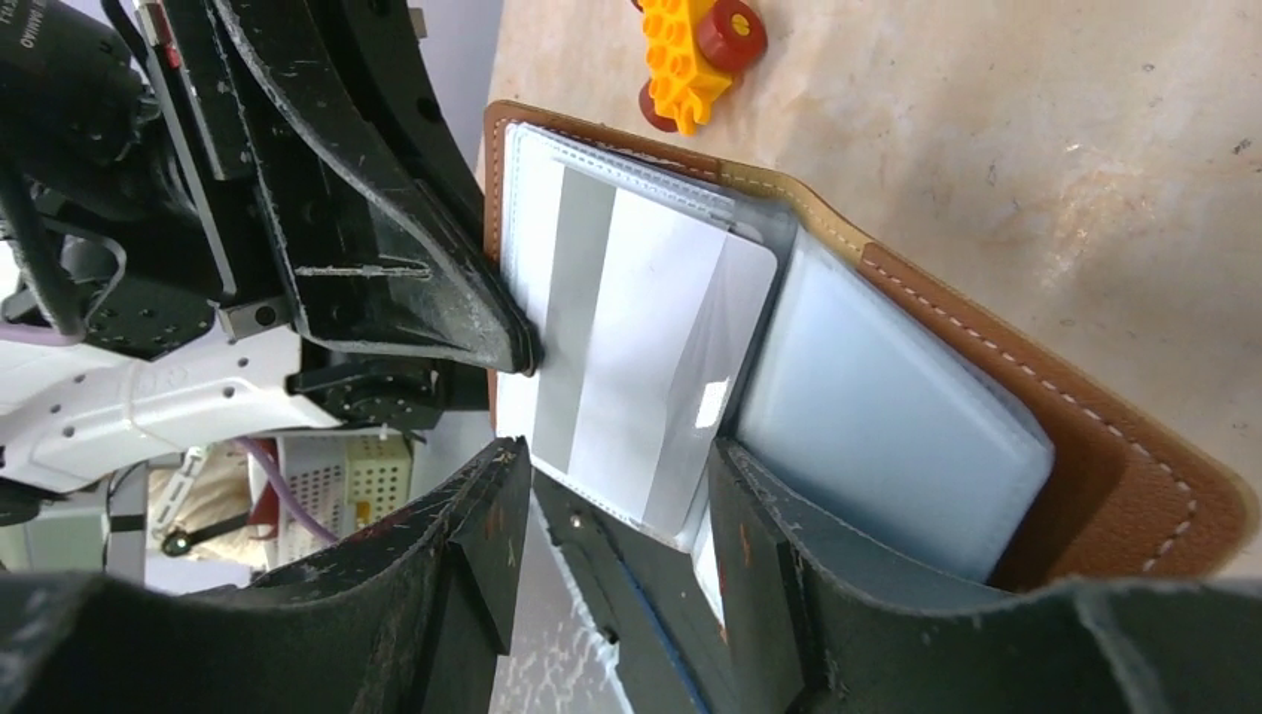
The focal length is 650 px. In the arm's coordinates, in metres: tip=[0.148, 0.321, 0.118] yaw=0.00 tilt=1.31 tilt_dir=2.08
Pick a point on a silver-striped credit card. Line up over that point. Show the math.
Silver-striped credit card: at (640, 357)
Where the gripper would land: (656, 450)
Offset right in the image: about 0.007 m, ignoring height (the point only appears left of the landing spot because of the viewpoint)
Offset up in the image: about 0.021 m
Image right, in the arm's axes = (cos(yaw), sin(yaw)) = (cos(0.00), sin(0.00)) = (1.000, 0.000)
Image up, in the arm's axes = (-sin(yaw), cos(yaw)) = (0.000, 1.000)
Move = offset right * image right + offset up * image up = 0.007 * (1.000, 0.000) + 0.021 * (0.000, 1.000) = (0.007, 0.021) m
Goal = tip + move = (0.148, 0.321) + (0.007, 0.021) = (0.155, 0.342) m
Length of the move = sqrt(0.007^2 + 0.021^2) = 0.022 m
Lined up to begin with (within 0.02 m)? 0.022 >= 0.02, so no
